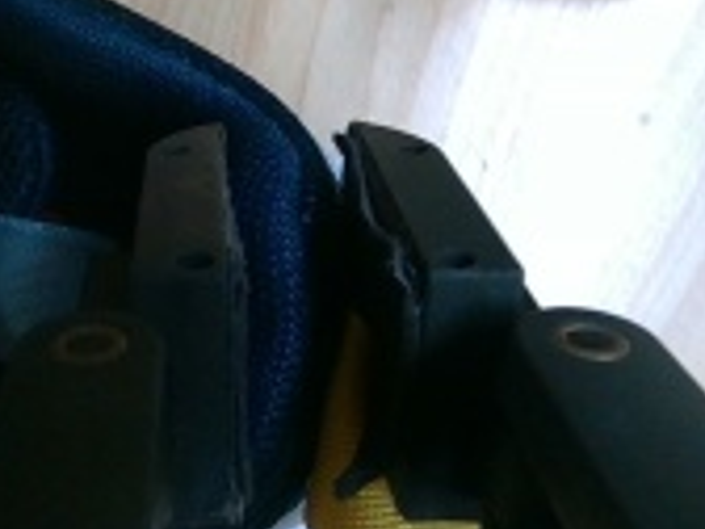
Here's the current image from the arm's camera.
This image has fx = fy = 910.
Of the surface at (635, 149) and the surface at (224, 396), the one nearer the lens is the surface at (224, 396).
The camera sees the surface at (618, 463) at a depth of 6.7 cm.
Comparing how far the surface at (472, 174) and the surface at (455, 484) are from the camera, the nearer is the surface at (455, 484).
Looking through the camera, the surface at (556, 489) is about 7.2 cm away.
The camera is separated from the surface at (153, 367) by 7.4 cm.
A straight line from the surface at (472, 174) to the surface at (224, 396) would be 17.0 cm long.
